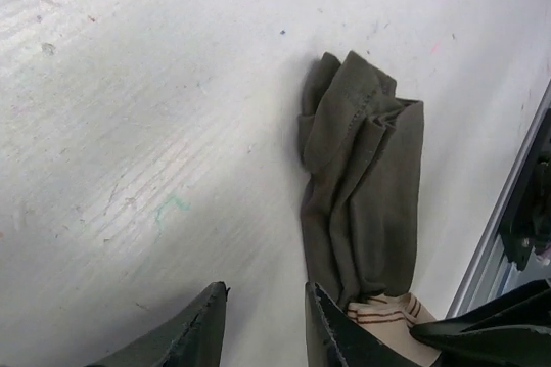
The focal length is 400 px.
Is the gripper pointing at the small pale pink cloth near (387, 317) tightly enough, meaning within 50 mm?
No.
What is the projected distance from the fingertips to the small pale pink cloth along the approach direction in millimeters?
Counting only the direction the gripper points, the small pale pink cloth is ahead of the jaw tips by 27 mm.
